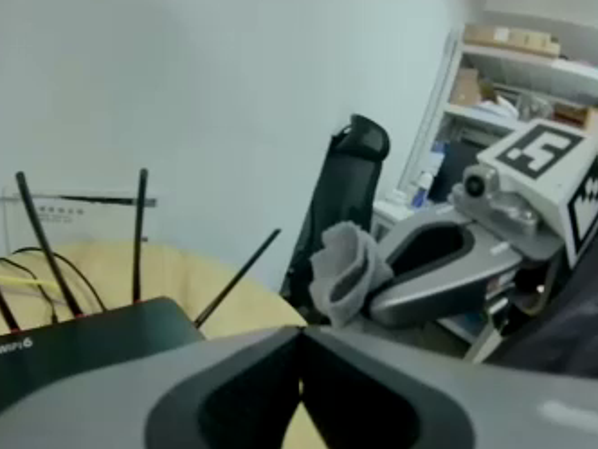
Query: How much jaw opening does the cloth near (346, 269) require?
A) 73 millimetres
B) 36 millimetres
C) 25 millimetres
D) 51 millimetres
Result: D
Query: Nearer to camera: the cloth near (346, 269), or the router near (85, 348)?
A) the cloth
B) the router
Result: A
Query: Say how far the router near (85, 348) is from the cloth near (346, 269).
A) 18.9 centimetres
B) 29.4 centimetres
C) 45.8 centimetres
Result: B
